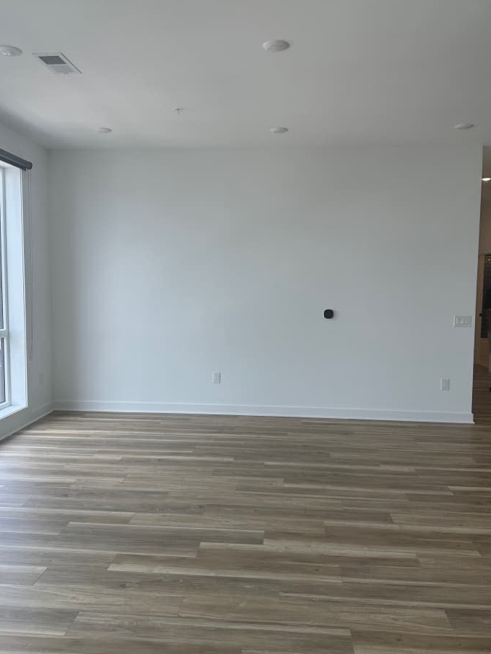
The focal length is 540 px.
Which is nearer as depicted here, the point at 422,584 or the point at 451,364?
the point at 422,584

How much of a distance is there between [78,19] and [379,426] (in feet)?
14.1

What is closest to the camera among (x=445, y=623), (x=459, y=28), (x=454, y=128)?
(x=445, y=623)

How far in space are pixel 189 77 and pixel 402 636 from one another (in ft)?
11.3

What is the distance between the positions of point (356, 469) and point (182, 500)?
1.42 meters

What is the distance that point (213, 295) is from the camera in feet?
18.9

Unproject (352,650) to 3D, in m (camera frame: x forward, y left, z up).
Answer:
(2.11, -0.42, -1.27)

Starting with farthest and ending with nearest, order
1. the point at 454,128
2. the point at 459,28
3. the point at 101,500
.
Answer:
the point at 454,128 → the point at 101,500 → the point at 459,28

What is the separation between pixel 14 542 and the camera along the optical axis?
298 cm

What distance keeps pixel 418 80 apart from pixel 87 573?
3582 millimetres

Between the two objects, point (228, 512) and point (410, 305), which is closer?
point (228, 512)

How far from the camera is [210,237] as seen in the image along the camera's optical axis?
18.8 feet

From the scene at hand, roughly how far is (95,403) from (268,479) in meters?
2.71

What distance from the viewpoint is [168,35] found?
304cm

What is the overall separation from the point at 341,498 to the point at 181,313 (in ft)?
9.38

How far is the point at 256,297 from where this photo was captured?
5734 millimetres

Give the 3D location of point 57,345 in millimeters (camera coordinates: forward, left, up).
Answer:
(5941, 2063, -200)

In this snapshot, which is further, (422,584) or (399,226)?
(399,226)

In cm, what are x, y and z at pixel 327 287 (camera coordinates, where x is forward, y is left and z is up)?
(567, -86, 41)

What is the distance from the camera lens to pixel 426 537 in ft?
10.1

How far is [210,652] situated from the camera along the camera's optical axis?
2.09 metres

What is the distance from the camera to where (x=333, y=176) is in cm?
559

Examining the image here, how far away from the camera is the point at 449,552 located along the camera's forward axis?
9.55ft
